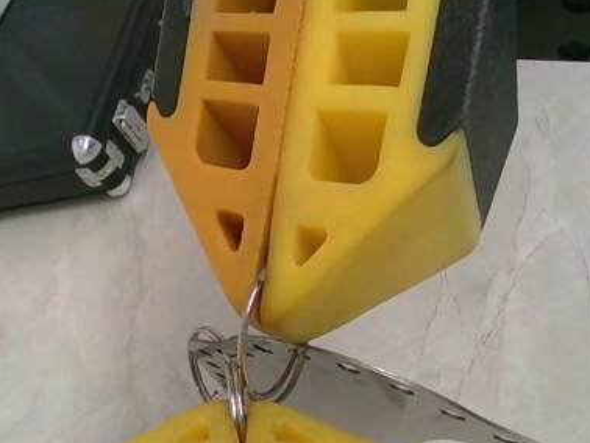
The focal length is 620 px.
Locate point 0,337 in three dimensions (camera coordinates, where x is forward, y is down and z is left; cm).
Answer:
(44.8, 8.9, 22.3)

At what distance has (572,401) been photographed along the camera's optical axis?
29.2 cm

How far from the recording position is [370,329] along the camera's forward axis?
348mm

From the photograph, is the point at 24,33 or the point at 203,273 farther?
the point at 24,33

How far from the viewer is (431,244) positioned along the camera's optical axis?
0.096 metres

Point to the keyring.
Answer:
(239, 396)

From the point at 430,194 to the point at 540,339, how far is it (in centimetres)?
25.7

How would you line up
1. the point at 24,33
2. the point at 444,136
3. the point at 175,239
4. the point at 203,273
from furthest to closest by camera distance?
the point at 24,33, the point at 175,239, the point at 203,273, the point at 444,136

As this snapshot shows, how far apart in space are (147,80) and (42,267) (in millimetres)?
180

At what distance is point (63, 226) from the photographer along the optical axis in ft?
1.624

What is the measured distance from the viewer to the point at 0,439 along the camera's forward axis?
0.395 metres

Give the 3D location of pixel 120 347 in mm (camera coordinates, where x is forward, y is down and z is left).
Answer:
(403, 84, 117)

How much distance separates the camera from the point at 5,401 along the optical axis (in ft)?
1.350

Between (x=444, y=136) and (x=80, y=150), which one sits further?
(x=80, y=150)

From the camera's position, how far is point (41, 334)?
0.435 metres

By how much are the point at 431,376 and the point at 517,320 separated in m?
0.052

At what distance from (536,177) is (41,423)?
0.344m

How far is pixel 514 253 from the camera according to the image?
1.126 feet
